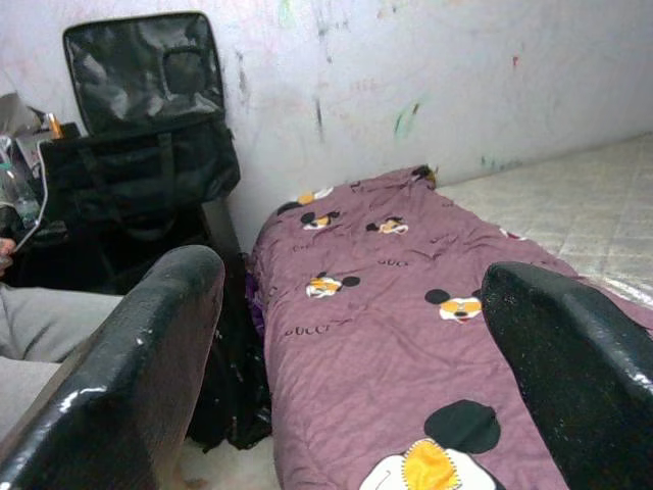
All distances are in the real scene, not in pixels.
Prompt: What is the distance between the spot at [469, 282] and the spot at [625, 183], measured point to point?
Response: Looks like 72.3 centimeters.

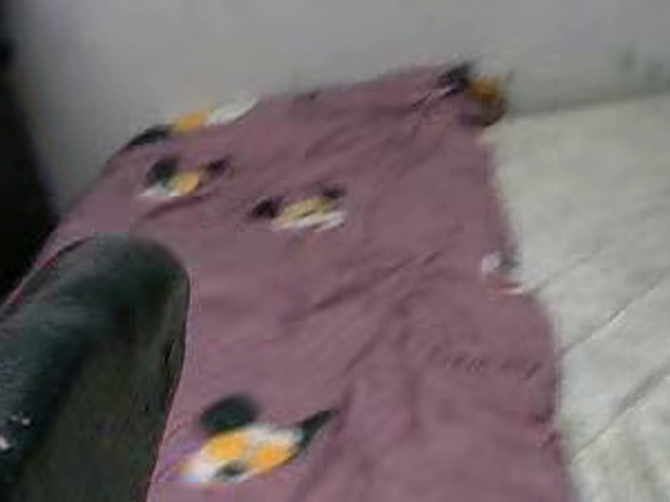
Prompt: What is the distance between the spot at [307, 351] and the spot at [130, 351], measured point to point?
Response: Looks like 77.6 centimeters.

